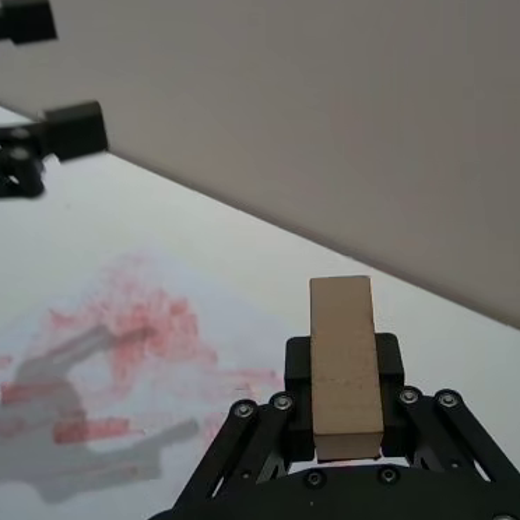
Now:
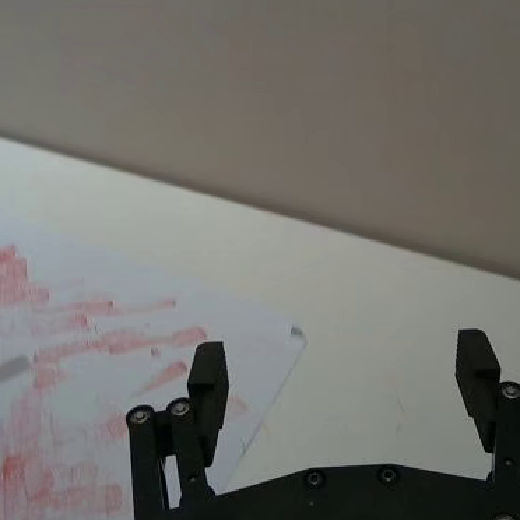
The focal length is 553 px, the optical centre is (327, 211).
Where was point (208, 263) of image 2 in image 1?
hidden
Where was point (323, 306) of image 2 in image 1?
[482, 408]
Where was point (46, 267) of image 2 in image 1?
[215, 326]
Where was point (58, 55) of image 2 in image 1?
[237, 115]
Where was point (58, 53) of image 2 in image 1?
[237, 114]
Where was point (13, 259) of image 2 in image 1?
[185, 313]
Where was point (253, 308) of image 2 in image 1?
hidden
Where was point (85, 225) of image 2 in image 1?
[250, 285]
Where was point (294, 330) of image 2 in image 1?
hidden
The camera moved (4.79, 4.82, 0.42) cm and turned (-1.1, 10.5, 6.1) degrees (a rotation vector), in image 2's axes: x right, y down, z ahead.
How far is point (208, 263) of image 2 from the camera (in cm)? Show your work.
Same point in image 1: hidden, so can't triangulate
Estimated depth ≈ 38.1 cm
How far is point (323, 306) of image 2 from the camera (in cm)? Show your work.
Same point in image 1: (482, 408)
Lens distortion: small
Without the rotation = (482, 408) rotated by (1.1, -10.5, -6.1) degrees = (395, 378)
Disparity in x = 395 − 323 = 72 px
Pixels from centre = 395 − 327 = 68 px
Depth = (focal length × move right − pixels from centre × move ahead) / disparity = (553 × 4.79 − 68 × 0.42) / 72 = (2648.87 − 28.56) / 72 = 2620.31 / 72 = 36.4 cm
